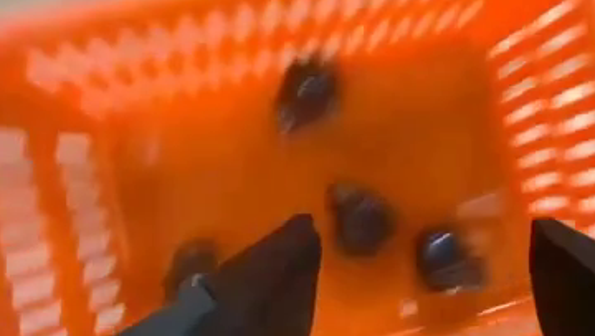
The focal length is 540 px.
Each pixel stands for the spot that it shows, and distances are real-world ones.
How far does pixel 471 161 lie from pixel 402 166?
0.86 inches

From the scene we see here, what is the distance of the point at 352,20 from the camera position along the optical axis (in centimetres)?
14.1

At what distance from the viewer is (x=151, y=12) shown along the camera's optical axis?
0.124 meters

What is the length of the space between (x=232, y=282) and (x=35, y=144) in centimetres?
9.2

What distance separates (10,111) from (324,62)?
0.080 m

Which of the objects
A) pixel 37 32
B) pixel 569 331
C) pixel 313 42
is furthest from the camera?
pixel 313 42

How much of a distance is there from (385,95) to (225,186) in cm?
5.6

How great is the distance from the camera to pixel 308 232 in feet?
0.317

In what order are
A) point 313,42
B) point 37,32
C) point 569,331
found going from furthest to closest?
point 313,42
point 37,32
point 569,331

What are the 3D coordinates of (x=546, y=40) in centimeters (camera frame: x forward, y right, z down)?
(13.0, 6.4, -3.3)

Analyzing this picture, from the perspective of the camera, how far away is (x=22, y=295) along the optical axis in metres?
0.131

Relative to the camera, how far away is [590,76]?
0.379ft

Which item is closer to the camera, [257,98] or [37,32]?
[37,32]

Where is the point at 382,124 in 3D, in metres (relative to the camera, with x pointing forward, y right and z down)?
(0.164, 0.027, -0.013)

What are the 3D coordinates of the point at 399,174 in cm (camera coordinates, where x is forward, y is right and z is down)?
(16.3, 3.2, 0.2)

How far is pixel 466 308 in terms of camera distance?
0.526 feet

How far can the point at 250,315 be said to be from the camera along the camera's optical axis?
0.221 ft

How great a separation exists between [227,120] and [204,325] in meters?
0.107

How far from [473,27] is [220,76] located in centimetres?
7.7

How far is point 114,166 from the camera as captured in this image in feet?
0.550

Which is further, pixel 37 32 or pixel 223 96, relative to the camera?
pixel 223 96

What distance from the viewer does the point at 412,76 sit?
0.164 metres

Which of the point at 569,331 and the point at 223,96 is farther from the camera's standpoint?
the point at 223,96
